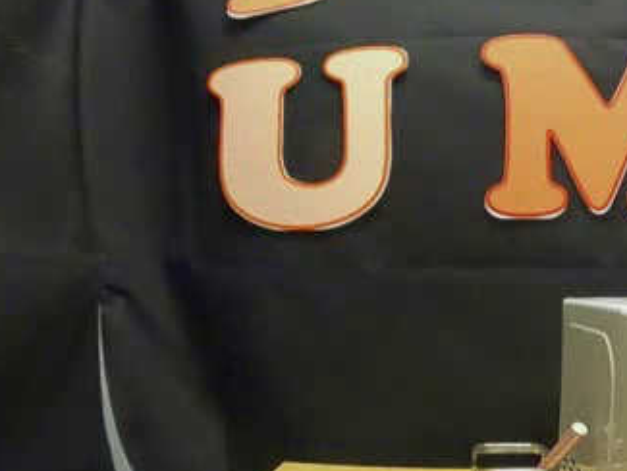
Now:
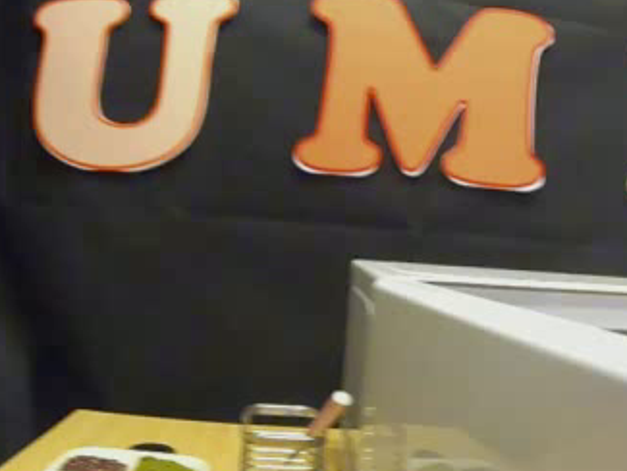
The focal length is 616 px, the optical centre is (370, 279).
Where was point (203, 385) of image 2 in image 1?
[409, 435]
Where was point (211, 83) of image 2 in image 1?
[393, 138]
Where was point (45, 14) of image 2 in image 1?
[217, 79]
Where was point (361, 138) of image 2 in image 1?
[547, 180]
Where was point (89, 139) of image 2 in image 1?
[279, 200]
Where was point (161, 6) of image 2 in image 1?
[332, 65]
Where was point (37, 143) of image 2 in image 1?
[226, 207]
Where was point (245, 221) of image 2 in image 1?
[442, 270]
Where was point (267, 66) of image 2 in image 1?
[445, 117]
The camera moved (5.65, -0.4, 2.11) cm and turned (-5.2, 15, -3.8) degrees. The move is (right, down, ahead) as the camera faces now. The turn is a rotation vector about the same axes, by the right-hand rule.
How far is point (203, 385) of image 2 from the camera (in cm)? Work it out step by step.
Same point in image 1: (409, 435)
Lens distortion: too large to triangulate
Estimated depth ~ 91.2 cm
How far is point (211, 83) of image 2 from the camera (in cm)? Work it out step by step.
Same point in image 1: (393, 138)
Lens distortion: too large to triangulate
Estimated depth ~ 84.3 cm
